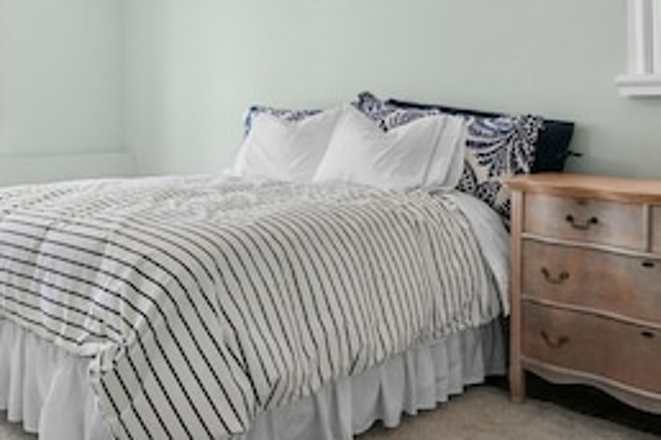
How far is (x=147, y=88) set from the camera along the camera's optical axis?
558cm

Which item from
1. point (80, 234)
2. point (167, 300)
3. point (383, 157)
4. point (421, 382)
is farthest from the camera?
point (383, 157)

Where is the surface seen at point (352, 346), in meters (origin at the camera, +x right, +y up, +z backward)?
(0.06, -0.38, -2.44)

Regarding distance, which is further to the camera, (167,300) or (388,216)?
(388,216)

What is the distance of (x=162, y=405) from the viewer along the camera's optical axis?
1992mm

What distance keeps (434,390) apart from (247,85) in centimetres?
256

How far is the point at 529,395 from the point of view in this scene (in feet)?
10.2

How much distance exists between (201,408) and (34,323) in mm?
728

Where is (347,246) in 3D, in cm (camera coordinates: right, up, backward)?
(5, -8, -251)

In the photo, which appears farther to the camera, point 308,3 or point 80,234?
point 308,3

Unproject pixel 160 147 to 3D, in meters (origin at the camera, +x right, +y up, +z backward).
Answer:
(-1.20, 0.52, -5.54)

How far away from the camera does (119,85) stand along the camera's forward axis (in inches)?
226

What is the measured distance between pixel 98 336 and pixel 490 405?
1512 mm

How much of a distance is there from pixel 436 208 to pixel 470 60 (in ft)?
3.45

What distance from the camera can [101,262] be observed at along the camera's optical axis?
7.43 feet

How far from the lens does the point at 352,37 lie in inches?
166

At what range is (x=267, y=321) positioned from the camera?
7.24 feet

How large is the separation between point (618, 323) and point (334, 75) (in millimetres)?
2214

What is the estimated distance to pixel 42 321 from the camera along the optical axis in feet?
7.89

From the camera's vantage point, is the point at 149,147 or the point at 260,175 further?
the point at 149,147

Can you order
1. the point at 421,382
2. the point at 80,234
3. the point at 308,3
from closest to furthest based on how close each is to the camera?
1. the point at 80,234
2. the point at 421,382
3. the point at 308,3

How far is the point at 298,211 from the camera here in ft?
8.30

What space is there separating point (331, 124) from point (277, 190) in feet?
2.63
